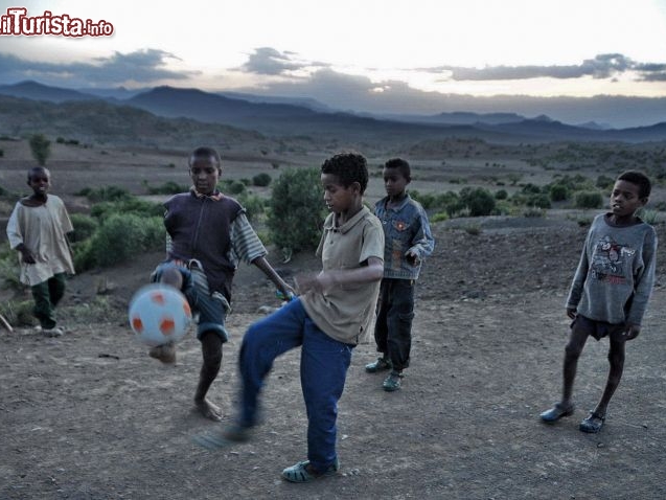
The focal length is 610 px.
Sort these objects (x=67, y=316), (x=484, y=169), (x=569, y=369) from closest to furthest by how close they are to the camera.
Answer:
1. (x=569, y=369)
2. (x=67, y=316)
3. (x=484, y=169)

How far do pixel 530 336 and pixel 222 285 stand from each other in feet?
13.7

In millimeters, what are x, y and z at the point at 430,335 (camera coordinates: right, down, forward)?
(1096, 960, 6917)

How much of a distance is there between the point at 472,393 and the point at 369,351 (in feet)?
4.29

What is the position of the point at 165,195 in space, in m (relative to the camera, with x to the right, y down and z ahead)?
(-8.38, -2.75, 30.76)

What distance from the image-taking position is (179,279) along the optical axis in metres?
3.66

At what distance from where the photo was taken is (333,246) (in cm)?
340

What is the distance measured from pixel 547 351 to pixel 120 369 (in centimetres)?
420

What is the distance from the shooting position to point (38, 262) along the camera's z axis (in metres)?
6.59

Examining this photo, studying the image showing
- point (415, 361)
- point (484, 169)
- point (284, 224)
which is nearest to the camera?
point (415, 361)

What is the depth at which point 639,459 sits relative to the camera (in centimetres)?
398

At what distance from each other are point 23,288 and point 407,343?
872 centimetres

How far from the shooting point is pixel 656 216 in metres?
15.0

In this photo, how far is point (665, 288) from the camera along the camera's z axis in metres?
9.04

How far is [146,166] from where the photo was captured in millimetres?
46918

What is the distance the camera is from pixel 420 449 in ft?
13.4

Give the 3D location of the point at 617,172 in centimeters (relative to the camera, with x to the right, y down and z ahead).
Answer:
(2554, -700, 5510)

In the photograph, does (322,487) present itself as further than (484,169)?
No

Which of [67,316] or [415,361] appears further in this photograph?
[67,316]

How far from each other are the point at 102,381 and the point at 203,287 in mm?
1924

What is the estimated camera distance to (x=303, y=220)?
1347 cm

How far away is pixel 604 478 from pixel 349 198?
7.63 ft

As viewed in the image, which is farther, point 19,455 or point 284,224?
point 284,224
